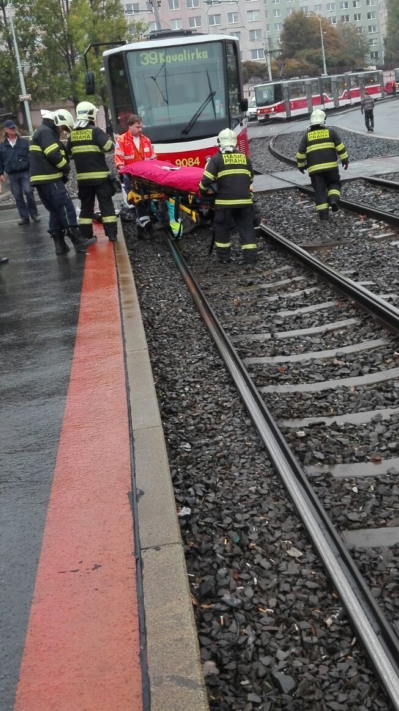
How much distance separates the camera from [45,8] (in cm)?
4917

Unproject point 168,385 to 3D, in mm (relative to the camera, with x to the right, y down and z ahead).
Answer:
(-236, 228, 6585)

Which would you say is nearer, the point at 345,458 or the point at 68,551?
the point at 68,551

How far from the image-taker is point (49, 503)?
4199 mm

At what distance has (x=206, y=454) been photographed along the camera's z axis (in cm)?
519

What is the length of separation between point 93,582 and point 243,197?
26.5 feet

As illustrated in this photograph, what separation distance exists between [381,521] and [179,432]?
1.74m

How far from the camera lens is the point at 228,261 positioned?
1154 cm

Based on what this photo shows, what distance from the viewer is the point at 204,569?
3859 mm

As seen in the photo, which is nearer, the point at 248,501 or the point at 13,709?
the point at 13,709

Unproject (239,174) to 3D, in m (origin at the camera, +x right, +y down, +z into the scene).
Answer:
(0.50, -2.30, 10.89)

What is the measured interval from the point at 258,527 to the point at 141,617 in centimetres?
117

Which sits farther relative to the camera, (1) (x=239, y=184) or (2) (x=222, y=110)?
(2) (x=222, y=110)

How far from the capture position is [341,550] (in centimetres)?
387

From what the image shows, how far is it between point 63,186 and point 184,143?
13.2ft

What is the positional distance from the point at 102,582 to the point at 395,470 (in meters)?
1.98

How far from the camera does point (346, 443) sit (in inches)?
203

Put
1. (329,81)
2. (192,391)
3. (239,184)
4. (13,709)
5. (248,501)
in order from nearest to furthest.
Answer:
1. (13,709)
2. (248,501)
3. (192,391)
4. (239,184)
5. (329,81)

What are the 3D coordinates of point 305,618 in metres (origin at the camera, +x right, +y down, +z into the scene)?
(0.42, 1.04, 3.45)

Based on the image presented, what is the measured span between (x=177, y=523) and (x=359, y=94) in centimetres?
6382

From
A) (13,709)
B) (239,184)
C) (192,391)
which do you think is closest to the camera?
(13,709)

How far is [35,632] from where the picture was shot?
10.3 ft

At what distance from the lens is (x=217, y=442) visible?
5.35 meters
